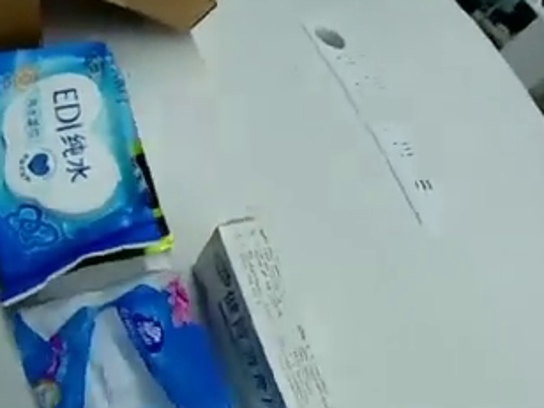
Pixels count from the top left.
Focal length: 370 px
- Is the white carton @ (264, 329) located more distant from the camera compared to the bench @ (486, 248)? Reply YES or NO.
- NO.
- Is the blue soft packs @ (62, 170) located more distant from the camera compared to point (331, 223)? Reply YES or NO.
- NO.
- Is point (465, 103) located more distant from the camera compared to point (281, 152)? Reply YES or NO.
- YES.
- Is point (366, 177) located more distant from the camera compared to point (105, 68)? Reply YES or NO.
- YES.
